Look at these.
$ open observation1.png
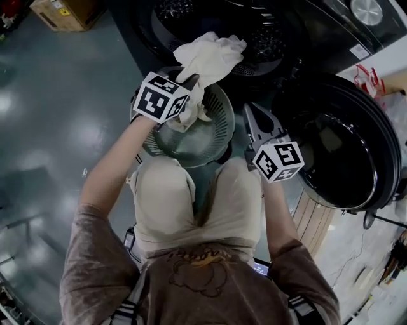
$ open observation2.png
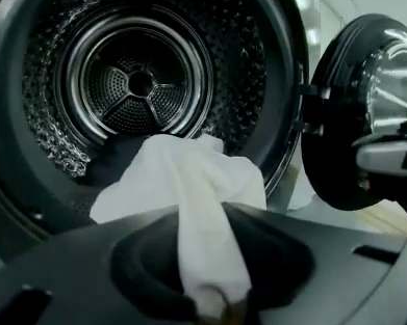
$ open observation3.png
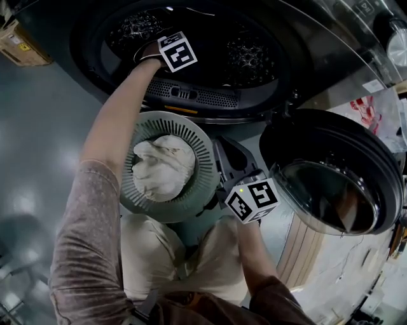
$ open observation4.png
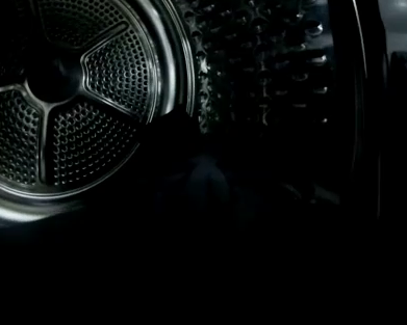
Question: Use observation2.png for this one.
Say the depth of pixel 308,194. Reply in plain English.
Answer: Estimated at 25.0in.

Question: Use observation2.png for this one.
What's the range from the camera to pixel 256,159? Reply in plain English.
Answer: Around 11.6in.

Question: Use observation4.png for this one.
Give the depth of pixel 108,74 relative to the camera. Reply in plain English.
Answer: Maybe 9.5in.

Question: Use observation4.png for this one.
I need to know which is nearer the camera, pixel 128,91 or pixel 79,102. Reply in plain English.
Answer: Pixel 79,102, by the look of it.

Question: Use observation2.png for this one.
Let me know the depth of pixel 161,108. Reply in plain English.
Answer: About 23.3in.

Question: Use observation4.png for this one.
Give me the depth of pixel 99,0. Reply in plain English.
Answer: 6.4in from the camera.

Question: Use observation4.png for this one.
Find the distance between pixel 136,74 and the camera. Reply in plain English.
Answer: Somewhere near 11.0in.

